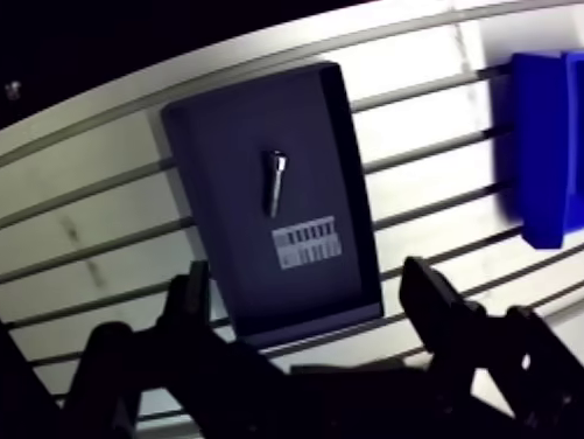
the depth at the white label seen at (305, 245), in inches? Roughly 13.9 inches
